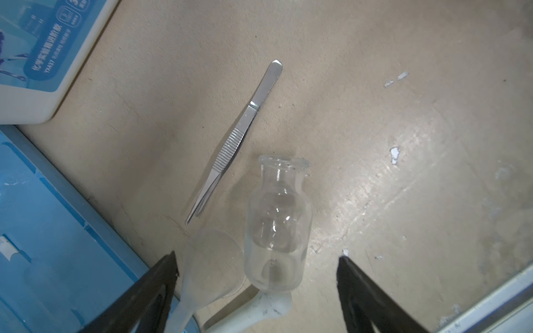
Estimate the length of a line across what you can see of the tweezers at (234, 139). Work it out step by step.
Actual size ≈ 14.4 cm
Opposite edges: (187, 224), (279, 61)
Size in pixels = √((279 - 187)² + (224 - 61)²) = 187 px
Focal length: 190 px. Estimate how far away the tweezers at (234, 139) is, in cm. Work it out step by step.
Distance from the camera = focal length · actual size / size in pixels = 190 · 14.4 / 187 = 14.6 cm
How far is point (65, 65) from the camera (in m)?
0.16
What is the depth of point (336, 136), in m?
0.14
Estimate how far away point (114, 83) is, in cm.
17.5
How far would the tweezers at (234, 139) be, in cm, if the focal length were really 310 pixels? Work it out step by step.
Distance from the camera = focal length · actual size / size in pixels = 310 · 14.4 / 187 = 23.9 cm
